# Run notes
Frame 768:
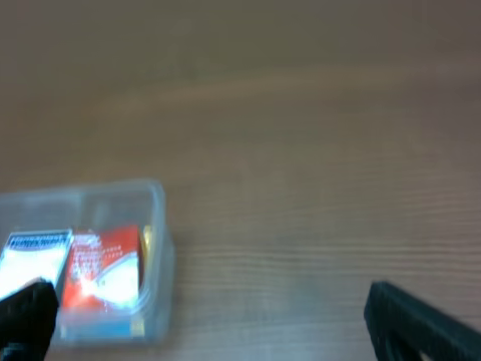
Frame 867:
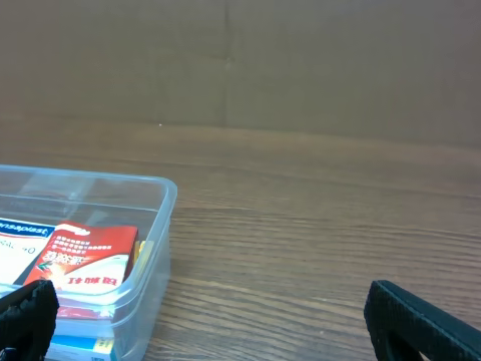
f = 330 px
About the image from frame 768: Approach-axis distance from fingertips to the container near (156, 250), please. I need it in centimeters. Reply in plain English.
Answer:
16.0 cm in the pointing direction.
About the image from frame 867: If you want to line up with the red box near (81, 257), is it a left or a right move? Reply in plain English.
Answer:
It's left for the red box near (81, 257).
